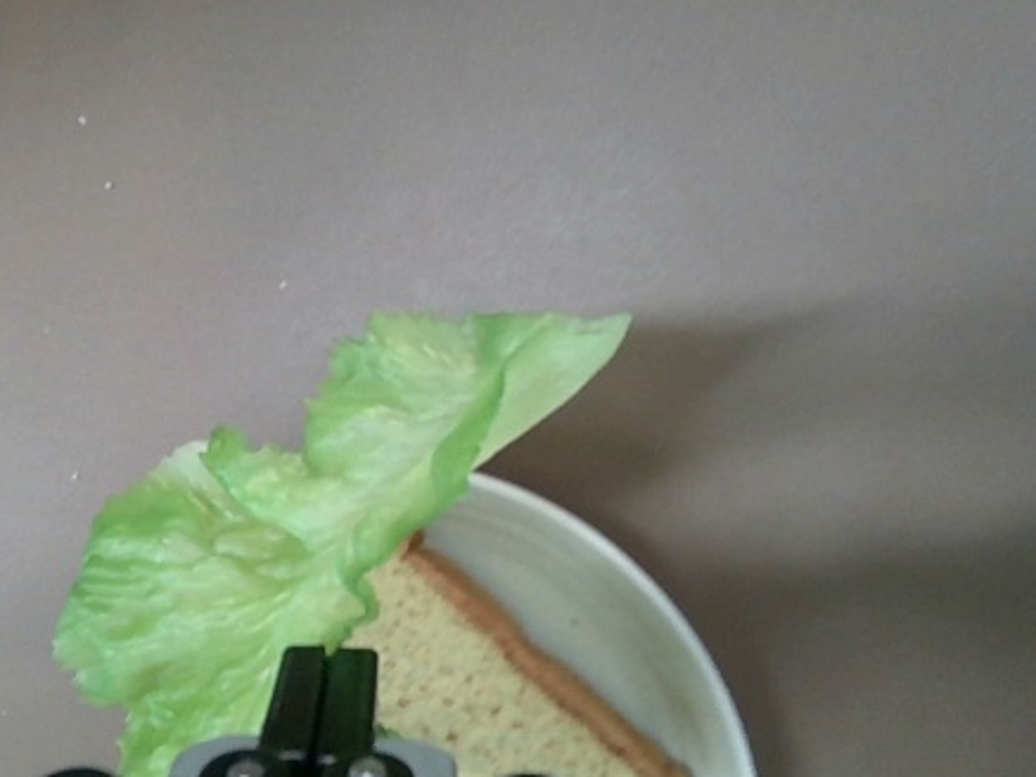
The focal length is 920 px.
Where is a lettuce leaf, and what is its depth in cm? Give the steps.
Pixel: (233, 557)
Edges: (93, 703), (491, 313)
Apparent size = √((491 − 93)² + (703 − 313)²) = 557 px
Physical size ≈ 10.7 cm
Distance from the camera = focal length × physical size / apparent size = 920 × 10.7 / 557 = 17.7 cm
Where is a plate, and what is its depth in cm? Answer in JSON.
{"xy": [582, 598], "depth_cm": 26.3}
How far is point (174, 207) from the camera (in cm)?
33.1
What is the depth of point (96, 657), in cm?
17.6
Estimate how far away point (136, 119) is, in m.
0.335
